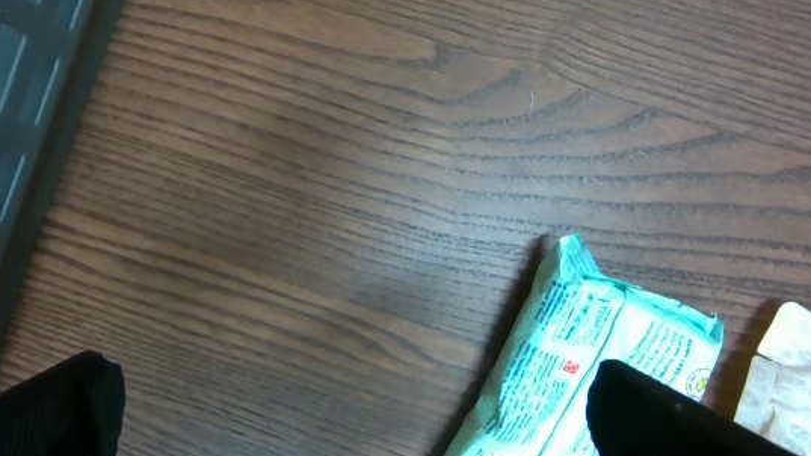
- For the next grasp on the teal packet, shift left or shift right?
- Right.
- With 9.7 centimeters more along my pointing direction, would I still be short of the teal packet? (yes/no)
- No.
